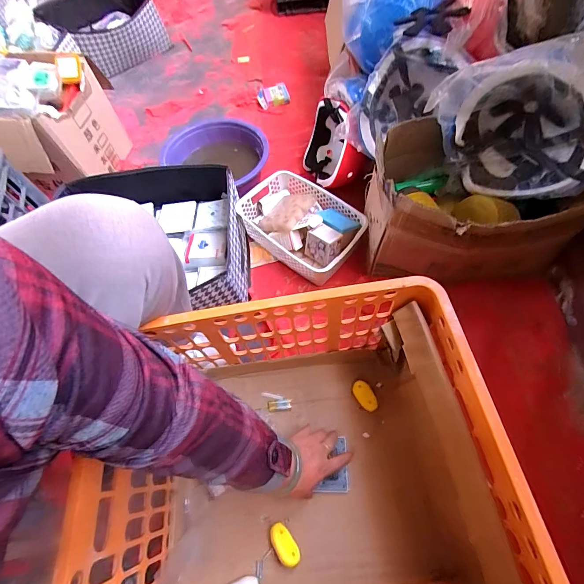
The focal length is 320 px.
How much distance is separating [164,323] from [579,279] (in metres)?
0.75

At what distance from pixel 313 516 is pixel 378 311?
0.37m

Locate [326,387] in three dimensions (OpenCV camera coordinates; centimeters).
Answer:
(6.9, 19.0, 63.7)

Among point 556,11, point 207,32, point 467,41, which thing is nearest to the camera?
point 467,41

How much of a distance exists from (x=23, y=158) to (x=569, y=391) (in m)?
1.34

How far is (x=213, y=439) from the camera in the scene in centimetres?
32.3

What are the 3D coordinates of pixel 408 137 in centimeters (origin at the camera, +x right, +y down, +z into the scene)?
(23.1, -30.6, 63.4)

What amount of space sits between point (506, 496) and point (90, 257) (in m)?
0.47

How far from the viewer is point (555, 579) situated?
0.28 meters

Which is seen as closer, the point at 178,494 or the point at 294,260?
the point at 178,494

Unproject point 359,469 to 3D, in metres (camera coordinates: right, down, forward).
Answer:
(0.120, 0.316, 0.571)

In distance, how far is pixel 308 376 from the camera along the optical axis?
0.65m

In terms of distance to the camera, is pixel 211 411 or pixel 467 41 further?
pixel 467 41

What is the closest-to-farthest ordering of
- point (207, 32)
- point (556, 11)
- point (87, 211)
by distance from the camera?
point (87, 211)
point (556, 11)
point (207, 32)

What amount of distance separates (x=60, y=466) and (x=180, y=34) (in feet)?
6.19

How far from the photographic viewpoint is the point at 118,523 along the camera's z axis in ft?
1.30

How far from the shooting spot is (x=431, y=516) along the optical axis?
507mm

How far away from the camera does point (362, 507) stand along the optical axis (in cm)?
54.3

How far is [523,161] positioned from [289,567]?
781 mm

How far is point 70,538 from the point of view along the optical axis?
12.74 inches

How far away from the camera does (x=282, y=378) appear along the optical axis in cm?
65.0

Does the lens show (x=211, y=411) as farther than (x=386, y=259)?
No

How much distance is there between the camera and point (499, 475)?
337mm
